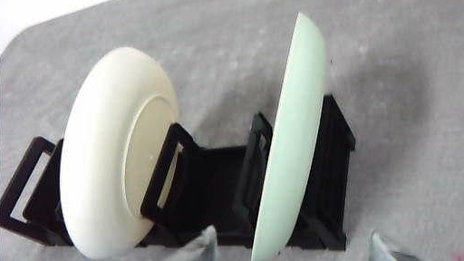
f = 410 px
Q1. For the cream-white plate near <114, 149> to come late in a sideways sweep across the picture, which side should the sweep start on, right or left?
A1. Right.

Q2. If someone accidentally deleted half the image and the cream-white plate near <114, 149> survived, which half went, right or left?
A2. Right.

